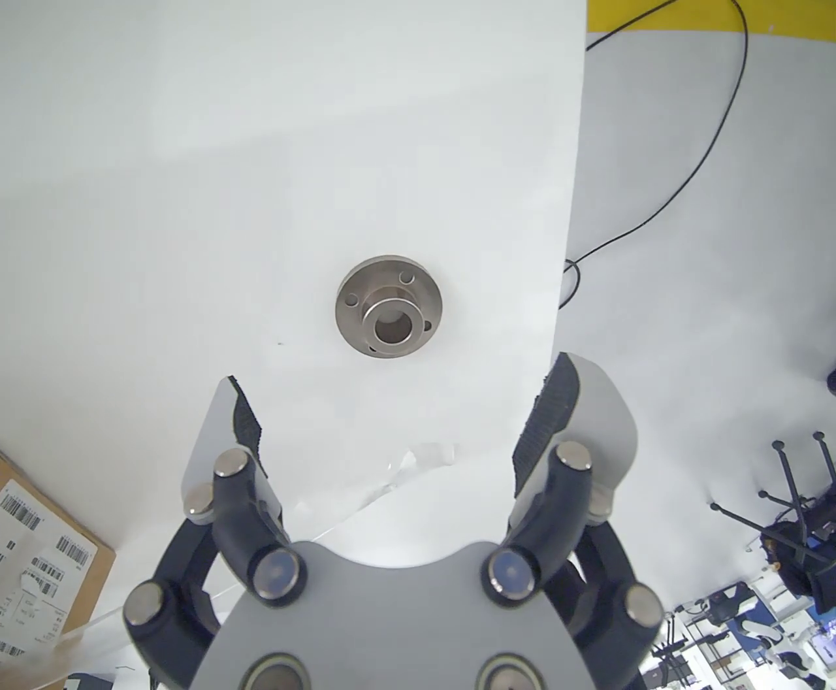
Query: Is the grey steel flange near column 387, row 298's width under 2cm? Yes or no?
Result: no
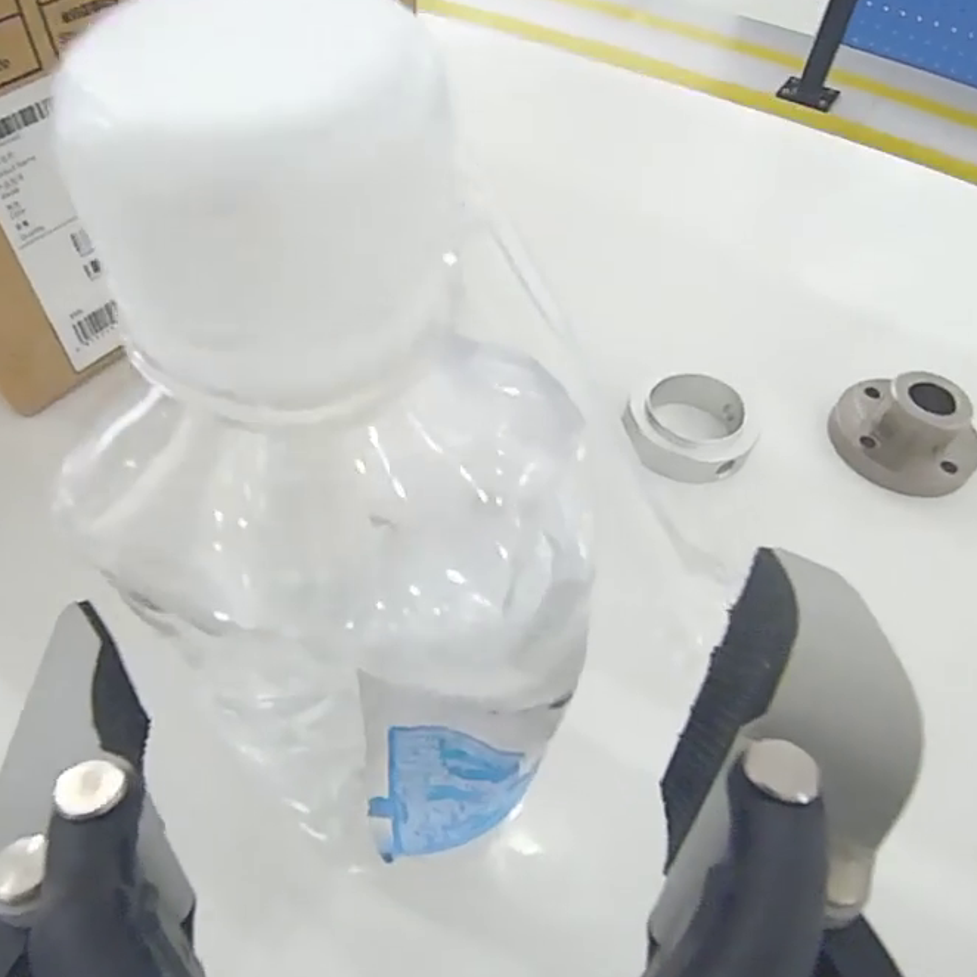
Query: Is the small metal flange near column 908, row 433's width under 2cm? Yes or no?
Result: no
